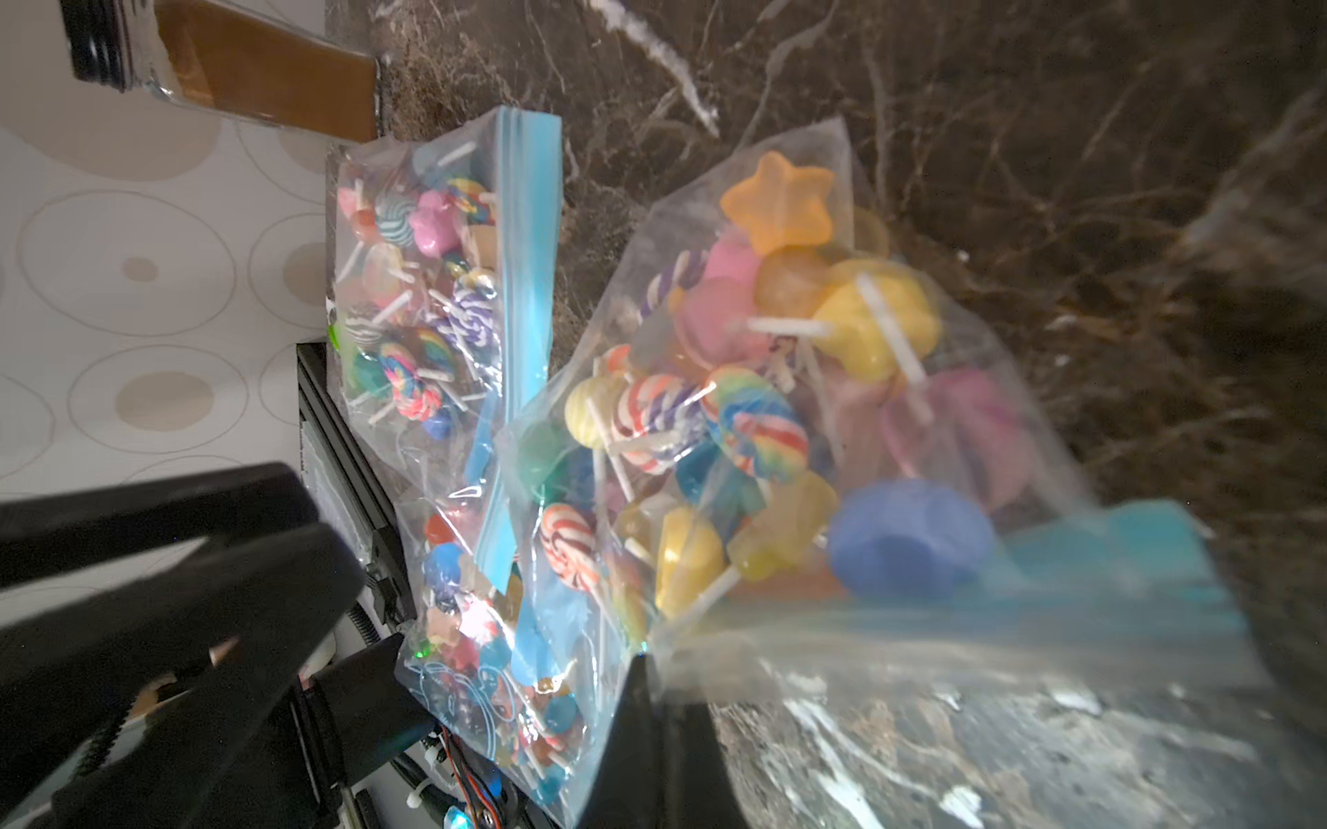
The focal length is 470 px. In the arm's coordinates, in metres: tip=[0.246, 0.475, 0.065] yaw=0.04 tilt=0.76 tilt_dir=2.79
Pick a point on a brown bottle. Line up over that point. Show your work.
Brown bottle: at (223, 59)
Where the gripper would land: (779, 577)
Offset right in the picture ~ -0.231 m
Offset up in the picture ~ 0.166 m
Picture right, in the arm's axes = (cos(yaw), sin(yaw)) = (cos(0.04), sin(0.04)) = (0.999, 0.040)
Picture up, in the arm's axes = (-sin(yaw), cos(yaw)) = (-0.040, 0.999)
Move = offset right * picture right + offset up * picture up = -0.231 * (0.999, 0.040) + 0.166 * (-0.040, 0.999) = (-0.237, 0.157) m
Target = tip + move = (0.246, 0.475) + (-0.237, 0.157) = (0.009, 0.632) m
Distance to move = sqrt((-0.237)**2 + 0.157**2) = 0.284 m
Lined up already (within 0.02 m)? 0.284 >= 0.02, so no
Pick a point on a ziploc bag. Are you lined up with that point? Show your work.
Ziploc bag: at (449, 214)
Where the gripper would land: (779, 577)
Offset right in the picture ~ -0.123 m
Offset up in the picture ~ 0.101 m
Picture right, in the arm's axes = (cos(yaw), sin(yaw)) = (cos(0.04), sin(0.04)) = (0.999, 0.040)
Picture up, in the arm's axes = (-sin(yaw), cos(yaw)) = (-0.040, 0.999)
Move = offset right * picture right + offset up * picture up = -0.123 * (0.999, 0.040) + 0.101 * (-0.040, 0.999) = (-0.127, 0.096) m
Target = tip + move = (0.246, 0.475) + (-0.127, 0.096) = (0.119, 0.571) m
Distance to move = sqrt((-0.127)**2 + 0.096**2) = 0.159 m
Lined up (within 0.02 m)? 0.159 >= 0.02, so no
